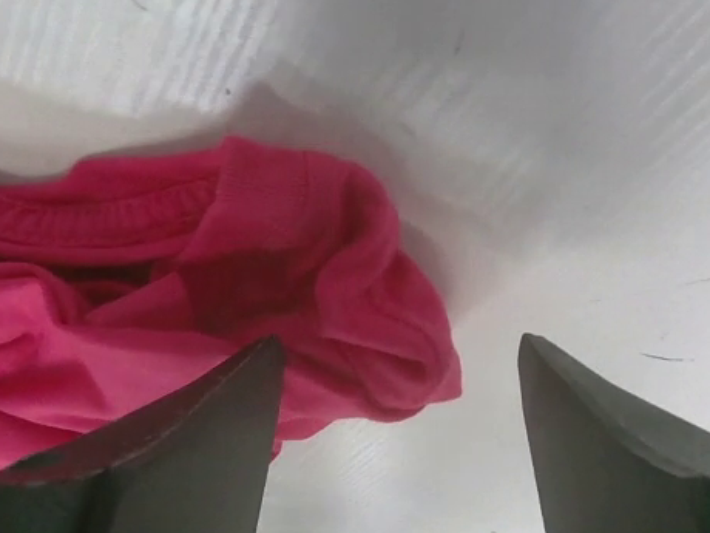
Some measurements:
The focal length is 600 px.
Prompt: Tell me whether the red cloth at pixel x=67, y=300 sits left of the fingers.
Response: yes

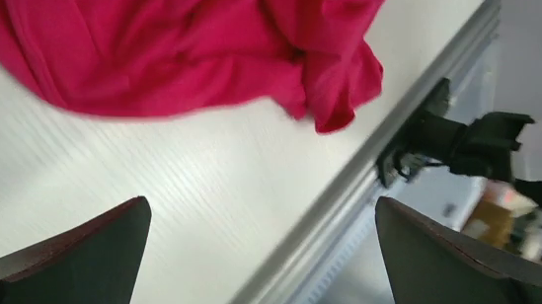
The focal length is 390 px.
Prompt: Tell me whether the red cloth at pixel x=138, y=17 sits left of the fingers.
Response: yes

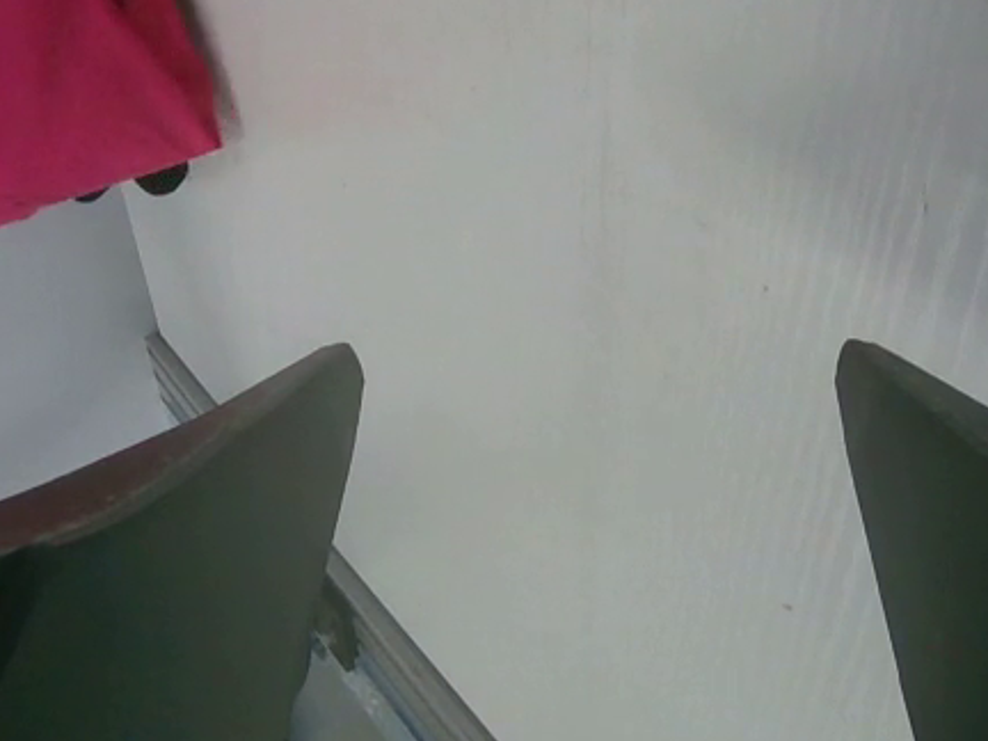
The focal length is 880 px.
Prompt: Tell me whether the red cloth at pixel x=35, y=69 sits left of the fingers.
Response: yes

